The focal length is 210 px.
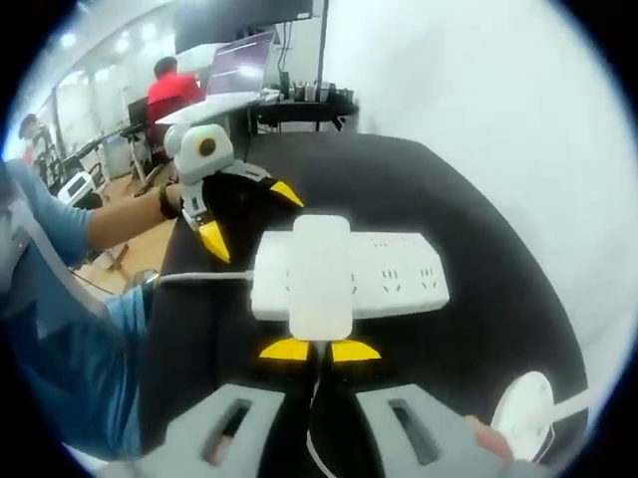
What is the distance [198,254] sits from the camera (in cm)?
23.7

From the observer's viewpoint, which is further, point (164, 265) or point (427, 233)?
point (427, 233)

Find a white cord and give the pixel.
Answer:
(199, 278)

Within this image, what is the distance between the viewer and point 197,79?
105.1 centimetres

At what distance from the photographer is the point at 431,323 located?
19.4cm

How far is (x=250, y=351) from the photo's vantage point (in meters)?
0.165

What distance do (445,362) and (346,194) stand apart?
0.289 meters

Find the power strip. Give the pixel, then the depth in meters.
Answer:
(399, 274), 0.201 meters

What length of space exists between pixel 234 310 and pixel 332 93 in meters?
1.312

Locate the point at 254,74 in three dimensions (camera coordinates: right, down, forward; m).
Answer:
(-0.195, -0.495, 0.458)

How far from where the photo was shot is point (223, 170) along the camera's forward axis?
0.828 ft

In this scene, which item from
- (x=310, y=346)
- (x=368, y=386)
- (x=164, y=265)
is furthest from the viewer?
(x=164, y=265)

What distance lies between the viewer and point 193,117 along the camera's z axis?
1.337ft

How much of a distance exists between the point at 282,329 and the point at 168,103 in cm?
161.0

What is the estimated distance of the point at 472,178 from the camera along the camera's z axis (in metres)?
0.465

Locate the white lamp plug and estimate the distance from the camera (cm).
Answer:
[320,276], 10.9 cm

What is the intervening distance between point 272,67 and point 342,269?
2.448 meters

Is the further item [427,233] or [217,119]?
[217,119]

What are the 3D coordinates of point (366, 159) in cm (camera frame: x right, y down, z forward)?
(10.8, -19.3, 46.8)

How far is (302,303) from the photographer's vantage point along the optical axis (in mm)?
104
